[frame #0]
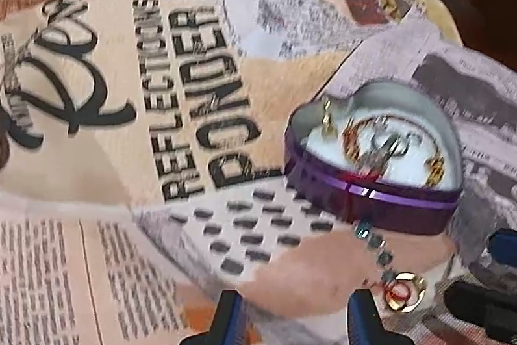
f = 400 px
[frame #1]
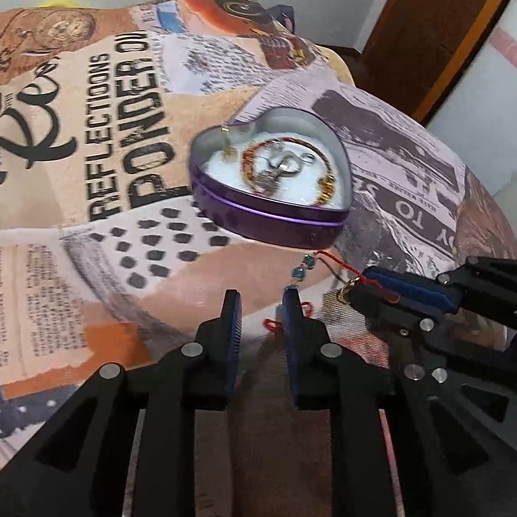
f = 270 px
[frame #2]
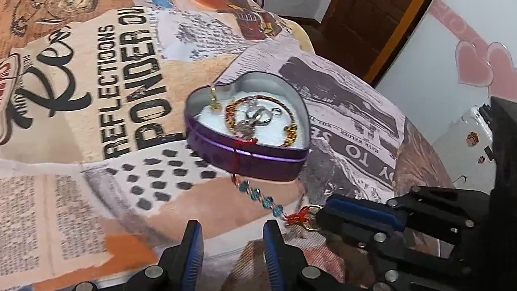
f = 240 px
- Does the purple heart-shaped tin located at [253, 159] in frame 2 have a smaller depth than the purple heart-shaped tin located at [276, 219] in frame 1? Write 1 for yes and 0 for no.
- 0
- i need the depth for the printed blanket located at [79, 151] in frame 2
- 6.5 inches.
